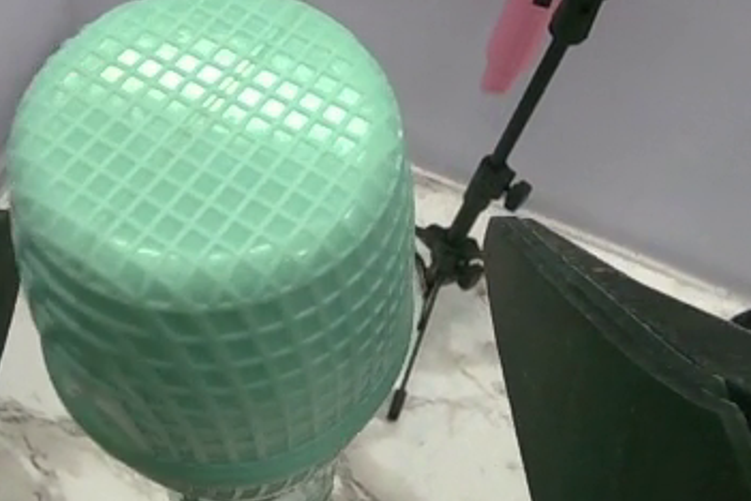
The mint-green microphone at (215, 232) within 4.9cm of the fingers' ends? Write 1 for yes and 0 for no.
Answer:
0
